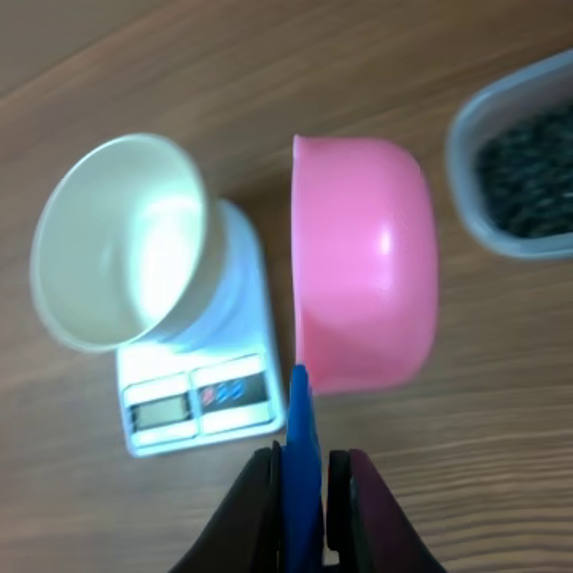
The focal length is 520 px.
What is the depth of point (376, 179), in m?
0.12
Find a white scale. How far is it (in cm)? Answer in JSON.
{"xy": [199, 384], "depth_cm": 42.8}
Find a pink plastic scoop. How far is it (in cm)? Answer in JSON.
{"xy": [362, 222], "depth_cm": 11.4}
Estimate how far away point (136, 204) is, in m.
0.46
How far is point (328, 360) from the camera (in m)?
0.12
